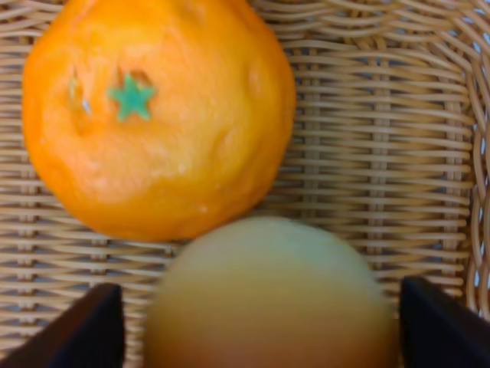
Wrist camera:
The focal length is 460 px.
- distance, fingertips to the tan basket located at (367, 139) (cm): 7.9
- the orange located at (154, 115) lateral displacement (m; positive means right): -0.026
